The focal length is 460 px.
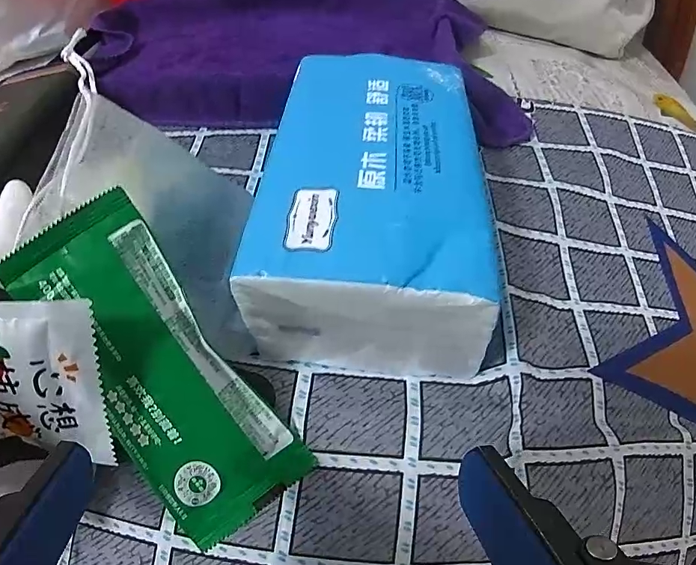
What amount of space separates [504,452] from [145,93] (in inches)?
11.33

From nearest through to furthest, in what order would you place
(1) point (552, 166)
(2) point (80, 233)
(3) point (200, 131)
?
(2) point (80, 233)
(1) point (552, 166)
(3) point (200, 131)

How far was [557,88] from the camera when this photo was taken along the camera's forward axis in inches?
13.07

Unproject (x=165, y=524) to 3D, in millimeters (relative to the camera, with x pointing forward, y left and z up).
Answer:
(143, 65, -89)

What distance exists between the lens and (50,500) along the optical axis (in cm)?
7.2

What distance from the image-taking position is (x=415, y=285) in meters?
0.140

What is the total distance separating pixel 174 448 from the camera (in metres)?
0.143

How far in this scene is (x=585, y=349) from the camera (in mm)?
185

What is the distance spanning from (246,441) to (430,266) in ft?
0.284

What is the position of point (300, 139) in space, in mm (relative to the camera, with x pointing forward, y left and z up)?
(183, 18, 59)

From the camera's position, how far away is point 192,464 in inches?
5.68

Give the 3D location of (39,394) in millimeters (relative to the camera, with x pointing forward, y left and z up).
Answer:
(121, 98, -35)

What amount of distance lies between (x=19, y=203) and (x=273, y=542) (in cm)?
17.6

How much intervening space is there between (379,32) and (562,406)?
334 millimetres

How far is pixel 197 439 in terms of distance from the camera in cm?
14.6

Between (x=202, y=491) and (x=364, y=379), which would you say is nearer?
(x=202, y=491)

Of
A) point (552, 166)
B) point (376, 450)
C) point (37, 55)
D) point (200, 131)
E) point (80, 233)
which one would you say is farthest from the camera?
point (37, 55)

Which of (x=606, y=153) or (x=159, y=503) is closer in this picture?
(x=159, y=503)

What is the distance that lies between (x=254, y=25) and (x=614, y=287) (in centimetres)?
37.3

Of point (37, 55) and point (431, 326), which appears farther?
point (37, 55)

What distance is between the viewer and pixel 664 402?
0.166m

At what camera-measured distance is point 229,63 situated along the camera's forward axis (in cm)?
33.3

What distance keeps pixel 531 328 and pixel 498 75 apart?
241 millimetres
